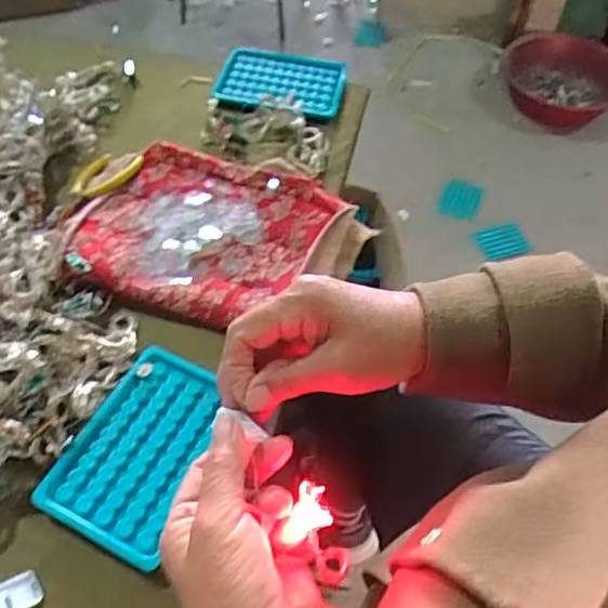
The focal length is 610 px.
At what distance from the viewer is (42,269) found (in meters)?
0.458

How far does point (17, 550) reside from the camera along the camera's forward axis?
0.376 meters

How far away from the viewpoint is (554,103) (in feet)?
5.608

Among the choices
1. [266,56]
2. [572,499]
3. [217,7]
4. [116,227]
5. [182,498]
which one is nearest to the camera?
[572,499]

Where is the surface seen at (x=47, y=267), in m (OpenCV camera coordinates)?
(-0.196, -0.028, 0.462)

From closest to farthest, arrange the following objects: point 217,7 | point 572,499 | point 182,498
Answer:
point 572,499 → point 182,498 → point 217,7

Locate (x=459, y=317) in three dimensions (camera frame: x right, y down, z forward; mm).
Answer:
(83, 7, 325)

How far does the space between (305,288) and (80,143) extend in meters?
0.352

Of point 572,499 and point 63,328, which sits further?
point 63,328

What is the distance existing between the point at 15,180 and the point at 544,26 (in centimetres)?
161.4

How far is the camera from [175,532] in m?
0.309

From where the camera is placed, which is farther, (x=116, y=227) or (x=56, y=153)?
(x=56, y=153)

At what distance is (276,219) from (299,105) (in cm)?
16.7

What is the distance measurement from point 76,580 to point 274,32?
2035 mm

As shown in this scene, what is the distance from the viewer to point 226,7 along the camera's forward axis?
6.885 feet

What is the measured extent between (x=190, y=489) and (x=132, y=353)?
5.91 inches

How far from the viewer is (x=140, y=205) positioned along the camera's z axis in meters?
0.524

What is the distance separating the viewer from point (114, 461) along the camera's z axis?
15.92 inches

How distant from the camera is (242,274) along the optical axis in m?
0.491

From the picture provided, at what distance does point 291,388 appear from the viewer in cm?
33.1

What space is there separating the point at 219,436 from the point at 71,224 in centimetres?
26.3

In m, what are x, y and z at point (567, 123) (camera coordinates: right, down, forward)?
(0.748, -0.512, 1.724)

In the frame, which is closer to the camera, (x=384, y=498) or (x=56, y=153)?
(x=384, y=498)
